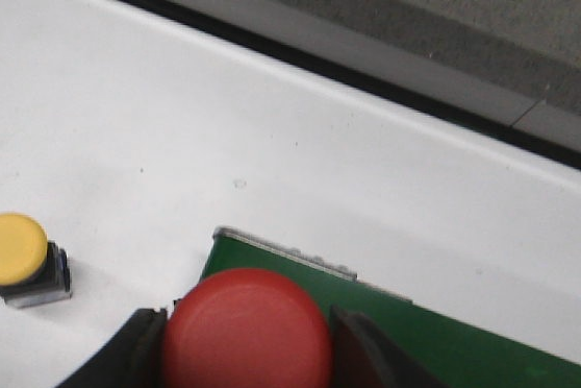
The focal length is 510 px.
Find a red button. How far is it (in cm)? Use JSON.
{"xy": [246, 348], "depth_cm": 10.8}
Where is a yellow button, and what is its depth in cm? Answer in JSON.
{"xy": [5, 247], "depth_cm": 25.6}
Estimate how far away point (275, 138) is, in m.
0.382
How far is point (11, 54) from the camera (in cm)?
38.3
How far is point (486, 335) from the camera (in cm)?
27.2
